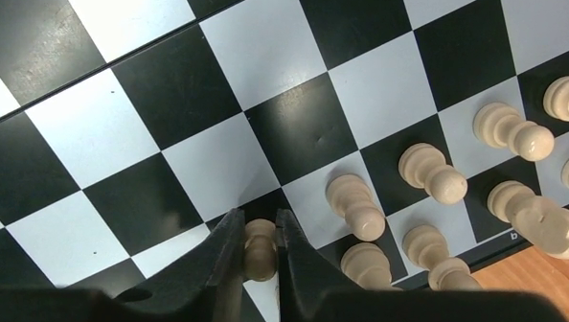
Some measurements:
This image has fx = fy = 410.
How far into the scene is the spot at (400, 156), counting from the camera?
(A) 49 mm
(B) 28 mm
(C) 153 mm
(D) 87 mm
(C)
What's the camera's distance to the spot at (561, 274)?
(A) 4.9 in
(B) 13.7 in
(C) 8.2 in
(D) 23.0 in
(C)
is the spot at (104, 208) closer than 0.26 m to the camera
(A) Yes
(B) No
(A)
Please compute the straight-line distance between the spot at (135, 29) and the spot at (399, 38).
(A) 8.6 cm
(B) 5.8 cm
(A)
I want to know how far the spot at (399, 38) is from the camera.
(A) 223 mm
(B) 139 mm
(B)
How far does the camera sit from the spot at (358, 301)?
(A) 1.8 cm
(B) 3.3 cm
(B)
